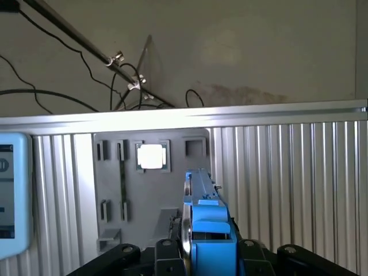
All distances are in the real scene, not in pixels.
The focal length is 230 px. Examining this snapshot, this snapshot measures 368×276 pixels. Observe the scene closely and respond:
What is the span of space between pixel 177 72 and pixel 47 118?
0.93 m

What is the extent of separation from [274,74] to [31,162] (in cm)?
121.5

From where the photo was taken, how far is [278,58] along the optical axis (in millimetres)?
1240

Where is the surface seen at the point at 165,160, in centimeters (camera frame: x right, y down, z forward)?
(-3.1, 3.4, 39.6)

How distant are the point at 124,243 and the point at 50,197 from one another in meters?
0.16

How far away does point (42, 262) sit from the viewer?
42.7cm

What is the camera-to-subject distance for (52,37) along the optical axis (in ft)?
4.12

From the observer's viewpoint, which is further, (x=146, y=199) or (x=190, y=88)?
(x=190, y=88)

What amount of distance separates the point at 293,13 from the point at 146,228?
1371 millimetres

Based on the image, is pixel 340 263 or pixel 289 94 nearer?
pixel 340 263

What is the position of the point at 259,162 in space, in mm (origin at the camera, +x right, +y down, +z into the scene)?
(139, 41, 415)

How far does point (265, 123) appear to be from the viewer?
0.41 m

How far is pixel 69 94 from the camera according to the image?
1.27 metres

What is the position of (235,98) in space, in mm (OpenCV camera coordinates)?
(289, -232, 1247)

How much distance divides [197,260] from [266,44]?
136.2 cm

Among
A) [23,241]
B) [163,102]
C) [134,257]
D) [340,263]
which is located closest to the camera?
[134,257]

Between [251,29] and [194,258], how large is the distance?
1375 millimetres

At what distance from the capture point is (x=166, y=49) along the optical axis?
1247 mm

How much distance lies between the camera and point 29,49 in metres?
1.27

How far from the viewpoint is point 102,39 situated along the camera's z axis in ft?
4.11

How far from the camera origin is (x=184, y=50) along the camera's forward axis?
49.07 inches

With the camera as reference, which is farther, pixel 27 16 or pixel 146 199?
pixel 27 16

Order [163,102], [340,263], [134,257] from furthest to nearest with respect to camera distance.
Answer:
[163,102], [340,263], [134,257]
